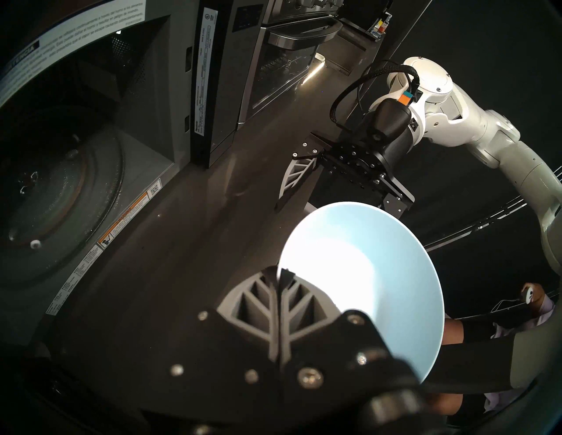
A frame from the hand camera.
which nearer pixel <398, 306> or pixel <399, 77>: pixel <398, 306>
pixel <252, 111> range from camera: 447mm
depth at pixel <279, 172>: 475mm
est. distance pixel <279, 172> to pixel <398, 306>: 373mm
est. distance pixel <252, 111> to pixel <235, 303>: 451mm
